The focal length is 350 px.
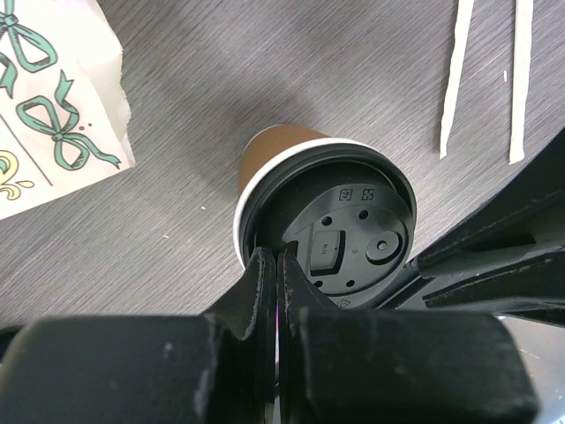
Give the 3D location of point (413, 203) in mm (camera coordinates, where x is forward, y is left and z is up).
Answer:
(167, -63, 5)

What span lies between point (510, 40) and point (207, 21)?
22.0 centimetres

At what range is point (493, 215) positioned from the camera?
115 millimetres

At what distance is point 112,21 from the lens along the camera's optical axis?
0.621 ft

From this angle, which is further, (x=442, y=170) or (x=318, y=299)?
(x=442, y=170)

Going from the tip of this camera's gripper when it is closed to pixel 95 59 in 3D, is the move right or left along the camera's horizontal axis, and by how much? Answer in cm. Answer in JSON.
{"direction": "left", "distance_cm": 6.9}

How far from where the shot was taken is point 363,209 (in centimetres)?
15.0

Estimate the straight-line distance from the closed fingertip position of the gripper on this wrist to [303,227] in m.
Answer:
0.018

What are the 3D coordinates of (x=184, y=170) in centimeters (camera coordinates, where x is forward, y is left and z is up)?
(23.5, 6.7, 3.0)

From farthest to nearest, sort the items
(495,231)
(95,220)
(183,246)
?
1. (183,246)
2. (95,220)
3. (495,231)

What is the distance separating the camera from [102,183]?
22.5cm

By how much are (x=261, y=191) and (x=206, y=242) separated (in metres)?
0.129

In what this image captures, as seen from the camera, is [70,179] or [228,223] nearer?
[70,179]

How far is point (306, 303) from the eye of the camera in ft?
0.286

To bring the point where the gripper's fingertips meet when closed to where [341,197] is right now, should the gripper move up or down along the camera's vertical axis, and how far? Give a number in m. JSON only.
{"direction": "up", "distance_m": 0.025}

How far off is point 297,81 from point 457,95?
0.421ft

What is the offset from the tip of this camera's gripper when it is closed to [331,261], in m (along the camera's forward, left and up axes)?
(0.013, -0.026, -0.004)

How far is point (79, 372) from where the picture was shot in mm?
31

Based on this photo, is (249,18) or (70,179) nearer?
(70,179)

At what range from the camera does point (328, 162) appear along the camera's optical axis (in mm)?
150

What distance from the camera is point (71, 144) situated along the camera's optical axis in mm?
119

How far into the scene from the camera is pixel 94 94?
114mm

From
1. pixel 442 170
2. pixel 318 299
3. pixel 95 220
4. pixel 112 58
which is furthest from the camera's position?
pixel 442 170

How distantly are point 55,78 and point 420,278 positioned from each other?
0.344m

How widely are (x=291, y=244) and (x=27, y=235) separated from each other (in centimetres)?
19.2

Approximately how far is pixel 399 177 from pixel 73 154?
133 mm

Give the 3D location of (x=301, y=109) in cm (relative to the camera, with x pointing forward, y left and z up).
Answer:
(23.7, -1.2, 7.1)
